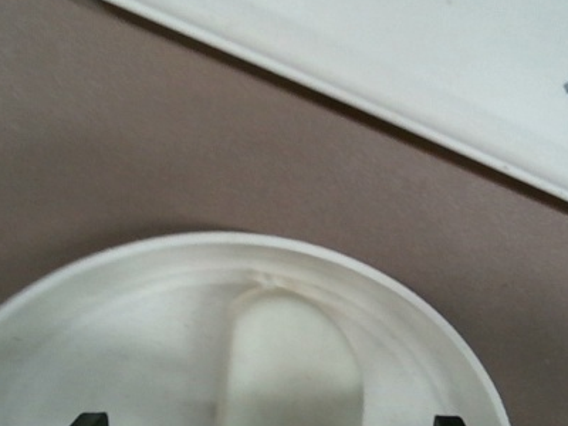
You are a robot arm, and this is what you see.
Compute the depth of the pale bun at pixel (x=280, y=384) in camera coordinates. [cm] 16.5 cm, roughly.
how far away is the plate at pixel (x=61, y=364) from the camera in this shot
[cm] It's roughly 17.5 cm from the lens.
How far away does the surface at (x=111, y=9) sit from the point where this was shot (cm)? Depth: 17.6 cm.
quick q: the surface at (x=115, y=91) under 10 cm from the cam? No
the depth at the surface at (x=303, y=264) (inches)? Approximately 6.7 in.
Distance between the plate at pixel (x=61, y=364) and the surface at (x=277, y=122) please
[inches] They're about 4.1 in apart.
